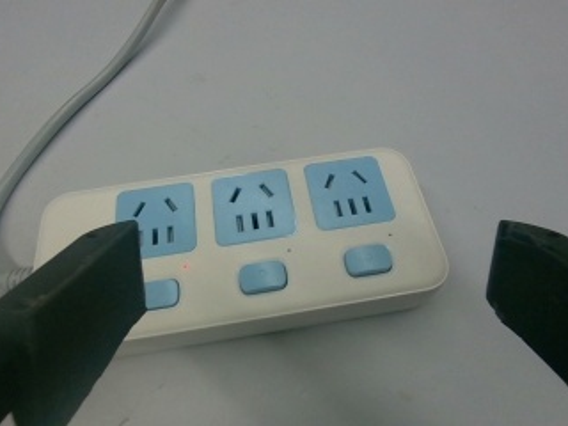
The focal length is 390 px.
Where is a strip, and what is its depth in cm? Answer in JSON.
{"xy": [261, 258], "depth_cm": 15.5}
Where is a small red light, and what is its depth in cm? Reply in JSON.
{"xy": [185, 265], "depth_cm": 15.4}
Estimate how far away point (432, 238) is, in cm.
15.8
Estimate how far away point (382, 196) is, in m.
0.17
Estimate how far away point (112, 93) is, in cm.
24.4
